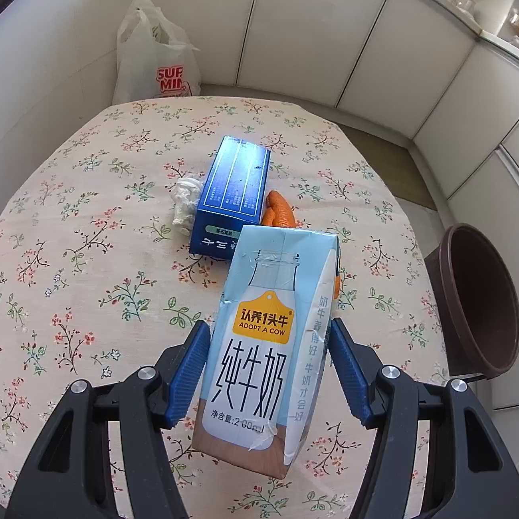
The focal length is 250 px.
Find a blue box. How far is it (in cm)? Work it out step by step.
Pixel: (232, 197)
Endpoints: (201, 192), (262, 206)
Span in pixels = sqrt((262 - 201)**2 + (206 - 192)**2) = 63 px
Actual span ~ 5.7 cm
Depth = focal length * actual span / span in pixels = 250 * 5.7 / 63 = 22.6 cm
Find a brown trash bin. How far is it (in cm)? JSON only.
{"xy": [478, 307], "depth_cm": 37.3}
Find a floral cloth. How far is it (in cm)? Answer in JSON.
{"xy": [86, 285], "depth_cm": 18.6}
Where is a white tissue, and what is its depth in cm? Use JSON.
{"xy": [185, 193], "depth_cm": 21.7}
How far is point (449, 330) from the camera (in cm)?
24.6
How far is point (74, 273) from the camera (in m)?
0.188
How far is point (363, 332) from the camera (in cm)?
22.7
